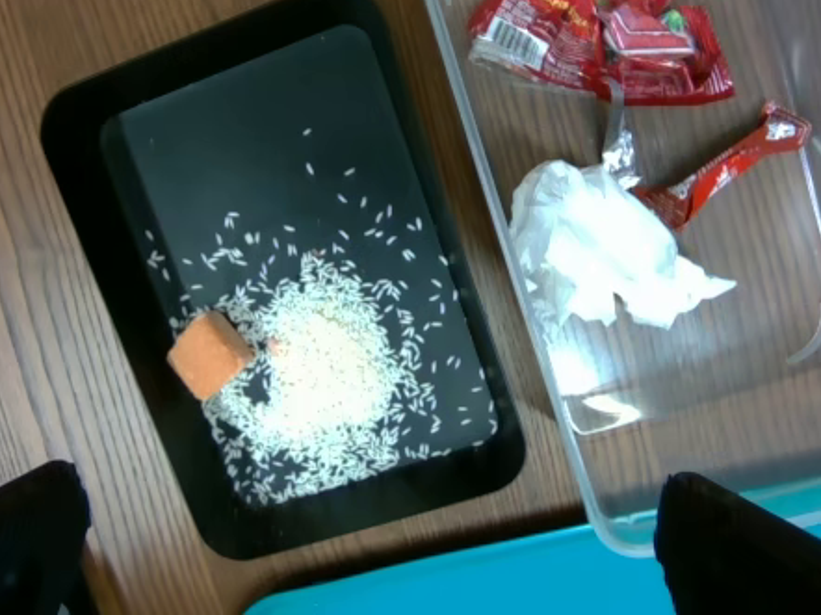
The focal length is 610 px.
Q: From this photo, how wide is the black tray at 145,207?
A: about 191 mm
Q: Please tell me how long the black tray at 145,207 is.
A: about 277 mm
